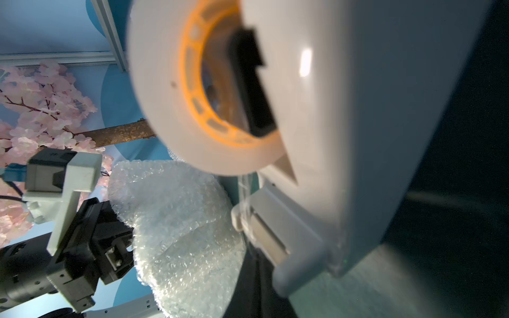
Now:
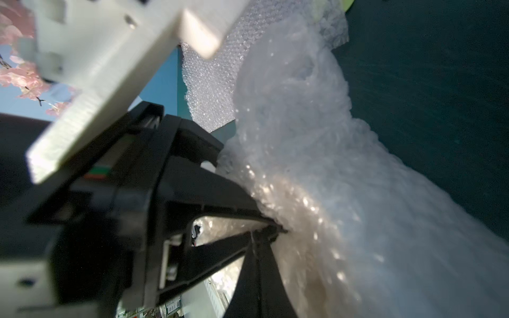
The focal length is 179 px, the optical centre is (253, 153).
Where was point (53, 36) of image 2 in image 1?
[48, 203]
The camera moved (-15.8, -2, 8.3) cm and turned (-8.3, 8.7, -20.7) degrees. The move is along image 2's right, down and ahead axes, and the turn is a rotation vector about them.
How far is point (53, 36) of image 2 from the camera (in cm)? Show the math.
Match in image 1: (48, 203)
Lens distortion: small, but non-square pixels can throw off triangulation
Depth by eye ~ 5.8 cm
